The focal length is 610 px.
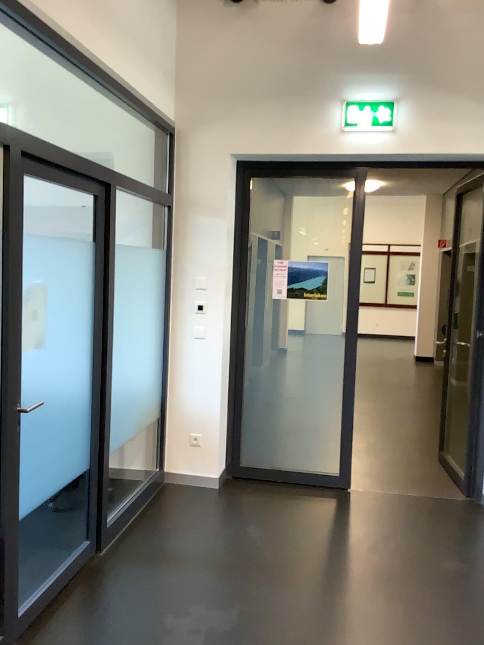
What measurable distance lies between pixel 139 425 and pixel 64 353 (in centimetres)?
146

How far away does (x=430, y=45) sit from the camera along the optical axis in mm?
4004

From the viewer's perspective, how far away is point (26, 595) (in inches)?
107

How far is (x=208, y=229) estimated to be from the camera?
4383 mm

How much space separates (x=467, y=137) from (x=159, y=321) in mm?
2512

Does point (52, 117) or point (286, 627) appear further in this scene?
point (52, 117)

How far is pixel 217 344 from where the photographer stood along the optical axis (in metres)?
4.41

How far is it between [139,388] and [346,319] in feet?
5.21

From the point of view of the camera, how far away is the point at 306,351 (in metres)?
4.76

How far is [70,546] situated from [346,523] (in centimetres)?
169

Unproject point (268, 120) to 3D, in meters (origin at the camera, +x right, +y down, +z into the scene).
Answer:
(0.19, -1.42, 4.25)

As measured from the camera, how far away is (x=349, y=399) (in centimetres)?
458

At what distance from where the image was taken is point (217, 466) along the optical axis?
454 centimetres

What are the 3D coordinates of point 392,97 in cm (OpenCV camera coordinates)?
(102, -152, 407)

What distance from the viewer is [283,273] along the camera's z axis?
4.65 metres

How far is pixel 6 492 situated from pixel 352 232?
3022 millimetres

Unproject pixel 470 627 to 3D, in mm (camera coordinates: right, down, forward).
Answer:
(1053, 1404, 2843)

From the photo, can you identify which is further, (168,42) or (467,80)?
(168,42)

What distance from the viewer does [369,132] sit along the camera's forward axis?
13.5 feet

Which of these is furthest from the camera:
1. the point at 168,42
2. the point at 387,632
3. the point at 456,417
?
the point at 456,417

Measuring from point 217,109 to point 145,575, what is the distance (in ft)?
10.0

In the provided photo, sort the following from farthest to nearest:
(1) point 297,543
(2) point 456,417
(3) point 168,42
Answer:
(2) point 456,417 > (3) point 168,42 > (1) point 297,543

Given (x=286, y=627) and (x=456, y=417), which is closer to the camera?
(x=286, y=627)
